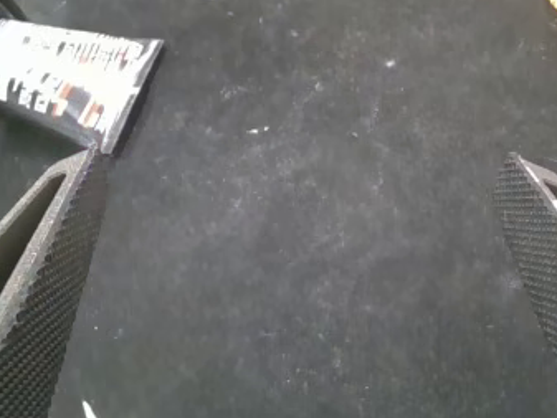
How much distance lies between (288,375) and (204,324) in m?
0.042

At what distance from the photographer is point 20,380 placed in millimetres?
81

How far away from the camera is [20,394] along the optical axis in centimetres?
8.1

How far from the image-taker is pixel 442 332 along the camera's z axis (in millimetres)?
205

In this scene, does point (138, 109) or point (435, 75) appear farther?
point (138, 109)

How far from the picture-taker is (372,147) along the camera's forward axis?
0.805ft

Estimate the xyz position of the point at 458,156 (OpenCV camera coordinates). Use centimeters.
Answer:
(7.8, -2.3, 23.5)

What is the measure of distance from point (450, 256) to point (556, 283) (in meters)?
0.117

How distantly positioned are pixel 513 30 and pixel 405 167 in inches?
3.56

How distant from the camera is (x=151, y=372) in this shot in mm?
221

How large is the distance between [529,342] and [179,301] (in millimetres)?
138

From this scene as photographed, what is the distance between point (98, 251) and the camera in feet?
0.824

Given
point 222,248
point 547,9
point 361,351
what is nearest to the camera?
point 361,351

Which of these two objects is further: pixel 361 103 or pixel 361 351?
pixel 361 103

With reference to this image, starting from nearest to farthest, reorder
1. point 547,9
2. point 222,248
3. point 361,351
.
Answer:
point 361,351, point 222,248, point 547,9

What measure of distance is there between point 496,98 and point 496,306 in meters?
0.097

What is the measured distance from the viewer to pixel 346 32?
0.915ft

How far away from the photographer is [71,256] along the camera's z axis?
102 millimetres

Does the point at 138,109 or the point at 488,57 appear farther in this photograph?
the point at 138,109

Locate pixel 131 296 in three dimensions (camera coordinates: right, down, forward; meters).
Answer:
(-0.066, 0.039, 0.238)

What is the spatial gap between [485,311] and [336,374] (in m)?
0.061

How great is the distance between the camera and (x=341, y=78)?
0.267 m

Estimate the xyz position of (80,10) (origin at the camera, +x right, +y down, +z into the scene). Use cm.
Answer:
(-12.5, -12.5, 33.1)
